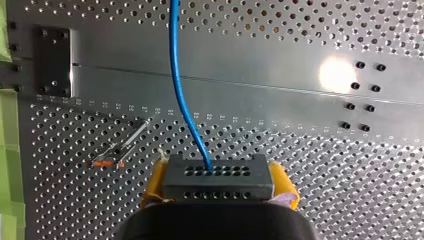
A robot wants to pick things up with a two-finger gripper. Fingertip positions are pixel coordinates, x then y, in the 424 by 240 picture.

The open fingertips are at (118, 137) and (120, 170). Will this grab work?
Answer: Yes

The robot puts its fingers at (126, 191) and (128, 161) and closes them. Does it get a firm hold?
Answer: No

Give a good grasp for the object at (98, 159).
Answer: [[90, 156], [136, 156]]

